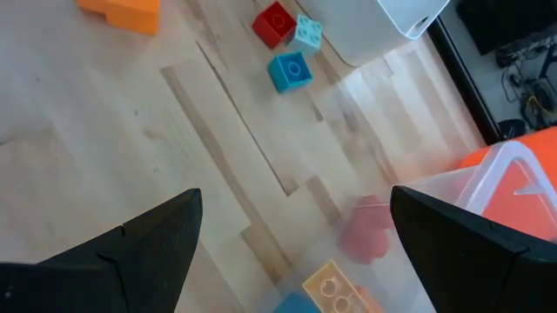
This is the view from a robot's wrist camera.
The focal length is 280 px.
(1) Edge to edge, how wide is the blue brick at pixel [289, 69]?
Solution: 37 millimetres
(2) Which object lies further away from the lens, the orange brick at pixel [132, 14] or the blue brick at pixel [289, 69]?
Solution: The blue brick
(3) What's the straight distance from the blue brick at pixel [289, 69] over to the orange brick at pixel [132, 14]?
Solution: 139 millimetres
